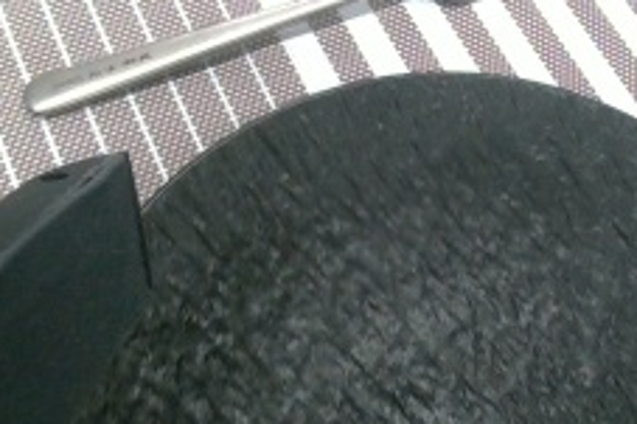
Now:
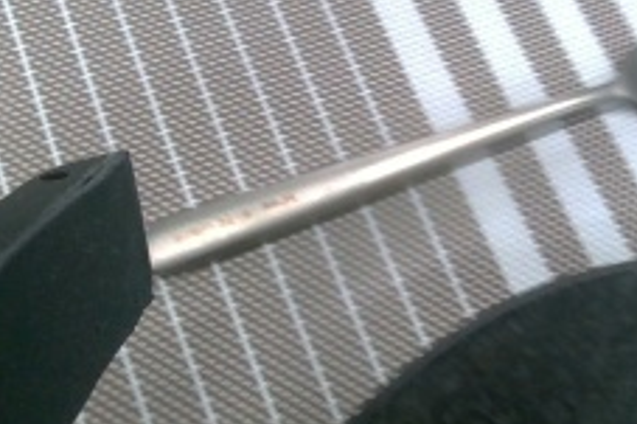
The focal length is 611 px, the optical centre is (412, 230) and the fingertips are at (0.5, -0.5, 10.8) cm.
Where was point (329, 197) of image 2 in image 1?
[179, 58]
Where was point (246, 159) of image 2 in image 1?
[111, 26]
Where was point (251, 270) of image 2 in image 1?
[116, 113]
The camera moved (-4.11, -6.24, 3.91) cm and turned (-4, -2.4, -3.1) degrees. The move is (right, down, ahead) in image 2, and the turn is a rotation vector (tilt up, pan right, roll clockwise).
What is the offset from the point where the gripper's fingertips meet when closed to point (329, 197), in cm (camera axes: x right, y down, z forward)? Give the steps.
In image 1: (179, 58)
Lens distortion: small
Without the rotation = (179, 58) rotated by (4, 2.4, 3.1) degrees = (214, 2)
Disparity in y = 2 - 197 = -195 px
Pixels from centre = 2 - 230 = -228 px
Depth = (focal length × move down - pixels from centre × move ahead) / disparity = (611 × (-6.24) - (-228) × 3.91) / (-195) = (-3812.64 - (-891.48)) / (-195) = -2921.16 / (-195) = 15.0 cm
Right of the camera = (x - centre x) × depth / focal length = (329 - 412) × 15.0 / 611 = -2.0 cm
Down from the camera = (y - centre y) × depth / focal length = (197 - 230) × 15.0 / 611 = -0.8 cm
Offset = (right, down, depth) - fingertips = (-2.0, -0.8, 15.0) - (0.5, -0.5, 10.8) = (-2.5, -0.3, 4.2) cm
If I closed now, would that point be between the fingertips? no
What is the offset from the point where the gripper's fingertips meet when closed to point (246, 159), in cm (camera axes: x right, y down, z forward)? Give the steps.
In image 1: (111, 26)
Lens distortion: small
Without the rotation = (111, 26) rotated by (4, 2.4, 3.1) degrees = (147, -34)
Disparity in y = -34 - 159 = -193 px
Pixels from centre = -34 - 230 = -264 px
Depth = (focal length × move down - pixels from centre × move ahead) / disparity = (611 × (-6.24) - (-264) × 3.91) / (-193) = (-3812.64 - (-1032.24)) / (-193) = -2780.4 / (-193) = 14.4 cm
Right of the camera = (x - centre x) × depth / focal length = (246 - 412) × 14.4 / 611 = -3.9 cm
Down from the camera = (y - centre y) × depth / focal length = (159 - 230) × 14.4 / 611 = -1.7 cm
Offset = (right, down, depth) - fingertips = (-3.9, -1.7, 14.4) - (0.5, -0.5, 10.8) = (-4.4, -1.2, 3.6) cm
If I closed now, would that point be between the fingertips? no
